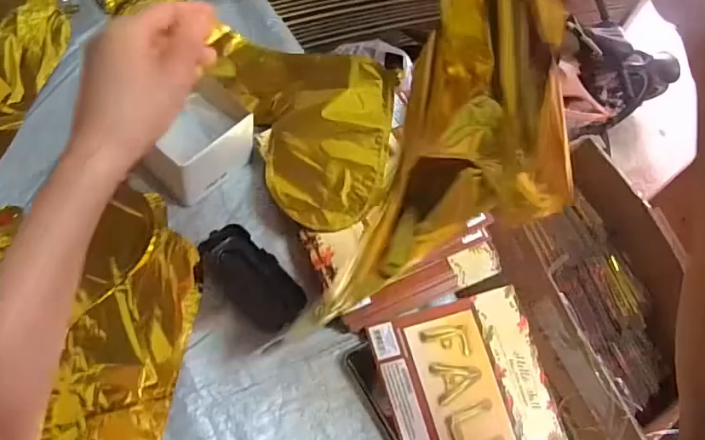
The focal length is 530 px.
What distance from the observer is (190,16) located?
0.332 m

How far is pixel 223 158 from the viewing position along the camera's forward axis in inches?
19.64

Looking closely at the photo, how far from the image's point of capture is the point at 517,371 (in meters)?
0.484

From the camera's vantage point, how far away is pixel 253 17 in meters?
0.656

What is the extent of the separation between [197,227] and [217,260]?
0.053 meters

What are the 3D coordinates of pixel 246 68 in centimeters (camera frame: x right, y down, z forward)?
(-12.7, -18.6, 61.5)

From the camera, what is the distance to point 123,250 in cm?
47.4

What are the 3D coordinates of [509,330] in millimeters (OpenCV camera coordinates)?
(158, 109, 501)

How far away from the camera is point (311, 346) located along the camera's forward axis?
475mm

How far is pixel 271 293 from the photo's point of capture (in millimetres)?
484

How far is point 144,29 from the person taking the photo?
0.295 meters

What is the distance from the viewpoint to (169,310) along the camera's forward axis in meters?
0.461

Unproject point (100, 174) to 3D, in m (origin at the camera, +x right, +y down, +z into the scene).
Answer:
(-0.141, -0.027, 0.273)
